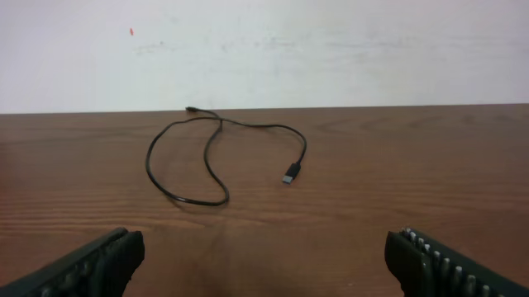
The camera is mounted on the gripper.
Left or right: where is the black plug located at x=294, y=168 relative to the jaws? Right for the black plug located at x=294, y=168.
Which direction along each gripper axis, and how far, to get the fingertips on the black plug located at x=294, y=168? Move the gripper 4.3 centimetres to the right, 13.5 centimetres down and 28.4 centimetres forward.
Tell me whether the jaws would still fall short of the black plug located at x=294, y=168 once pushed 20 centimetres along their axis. yes
